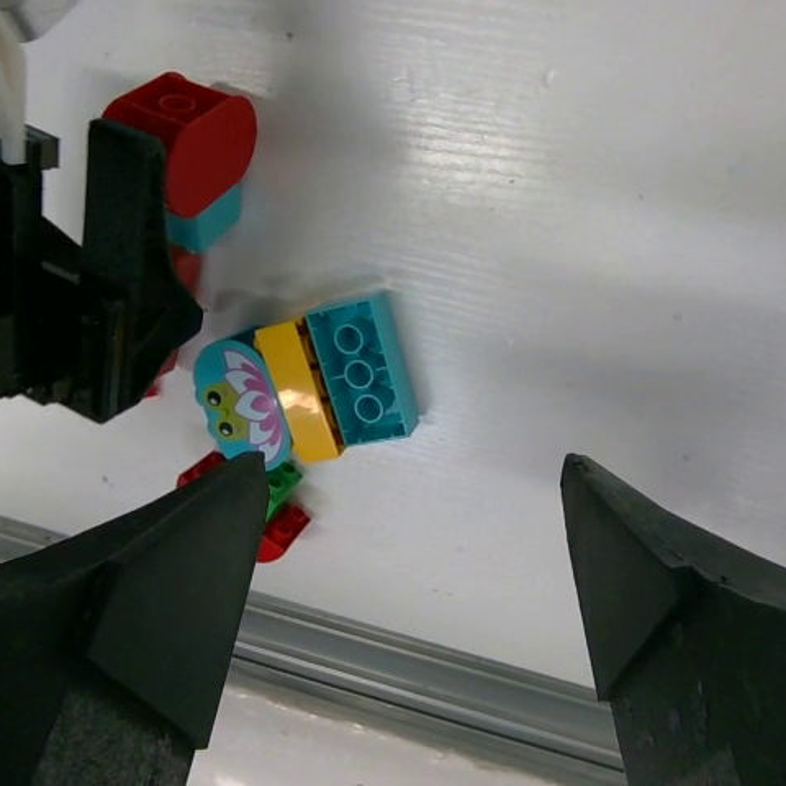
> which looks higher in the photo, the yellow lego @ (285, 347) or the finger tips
the yellow lego @ (285, 347)
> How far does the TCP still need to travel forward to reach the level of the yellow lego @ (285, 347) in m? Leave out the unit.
0.108
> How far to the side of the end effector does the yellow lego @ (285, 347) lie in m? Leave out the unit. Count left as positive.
0.059
